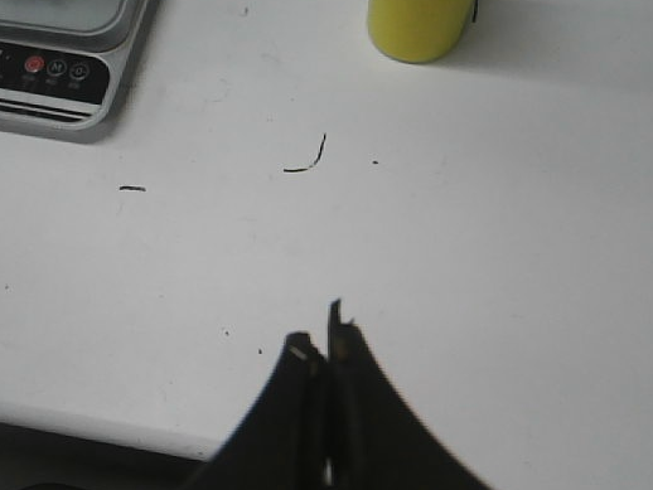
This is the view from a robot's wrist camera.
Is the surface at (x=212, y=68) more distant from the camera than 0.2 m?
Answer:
Yes
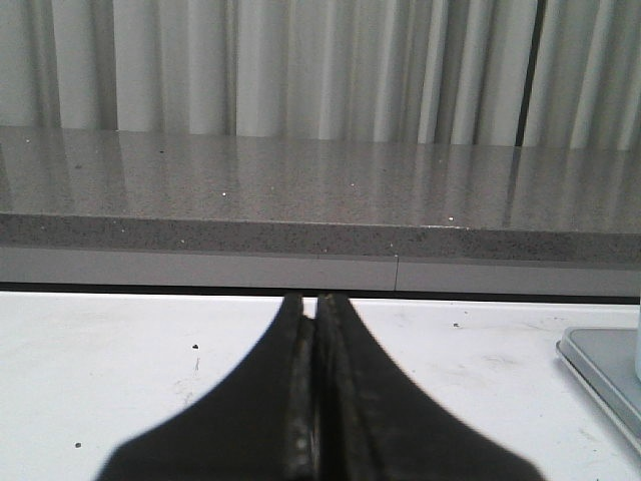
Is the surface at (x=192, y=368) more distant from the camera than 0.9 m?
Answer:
No
